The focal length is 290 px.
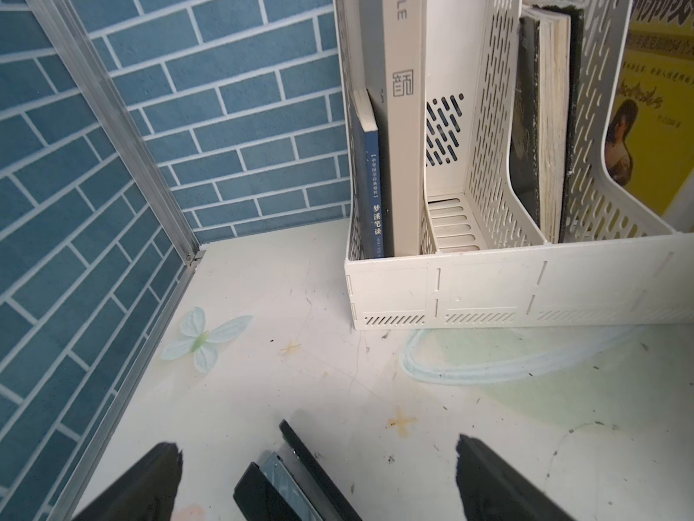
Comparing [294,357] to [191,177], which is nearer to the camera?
[294,357]

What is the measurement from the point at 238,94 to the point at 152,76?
0.126 m

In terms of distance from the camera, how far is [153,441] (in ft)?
0.860

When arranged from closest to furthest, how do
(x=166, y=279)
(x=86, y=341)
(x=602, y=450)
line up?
1. (x=602, y=450)
2. (x=86, y=341)
3. (x=166, y=279)

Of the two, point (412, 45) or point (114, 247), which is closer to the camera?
point (412, 45)

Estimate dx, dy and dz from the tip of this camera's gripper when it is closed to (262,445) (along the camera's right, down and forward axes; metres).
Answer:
(-0.067, 0.100, 0.156)

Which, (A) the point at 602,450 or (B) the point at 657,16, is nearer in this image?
(A) the point at 602,450

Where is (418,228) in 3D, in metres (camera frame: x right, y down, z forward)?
(0.059, -0.024, 0.257)

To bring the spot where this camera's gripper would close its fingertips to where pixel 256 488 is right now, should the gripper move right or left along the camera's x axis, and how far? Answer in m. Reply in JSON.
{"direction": "left", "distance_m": 0.058}

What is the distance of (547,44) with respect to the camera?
266 millimetres

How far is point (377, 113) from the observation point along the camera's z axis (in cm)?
25.2

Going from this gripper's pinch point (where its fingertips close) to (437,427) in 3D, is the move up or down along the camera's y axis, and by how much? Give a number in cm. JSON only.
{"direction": "down", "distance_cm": 7.4}

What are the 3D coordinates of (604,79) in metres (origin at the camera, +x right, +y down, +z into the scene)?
(0.241, -0.160, 0.316)

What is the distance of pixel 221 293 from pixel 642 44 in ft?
1.722

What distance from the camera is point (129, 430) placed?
273 millimetres

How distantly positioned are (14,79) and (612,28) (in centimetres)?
61.7

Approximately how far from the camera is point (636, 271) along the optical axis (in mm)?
254

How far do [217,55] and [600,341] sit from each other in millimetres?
548

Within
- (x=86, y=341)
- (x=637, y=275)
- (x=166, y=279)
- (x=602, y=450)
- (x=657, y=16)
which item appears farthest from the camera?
(x=166, y=279)

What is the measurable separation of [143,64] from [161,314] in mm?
353

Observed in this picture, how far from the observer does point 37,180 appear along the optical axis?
31.0 centimetres

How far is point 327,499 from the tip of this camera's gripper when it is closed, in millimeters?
161

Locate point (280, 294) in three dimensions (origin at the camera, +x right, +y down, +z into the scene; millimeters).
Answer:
(-95, 45, 395)

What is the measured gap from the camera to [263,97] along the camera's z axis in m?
0.443

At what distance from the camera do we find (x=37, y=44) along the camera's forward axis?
1.124 feet

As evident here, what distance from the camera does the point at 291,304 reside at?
1.236 ft

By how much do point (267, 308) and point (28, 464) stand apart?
28.2 cm
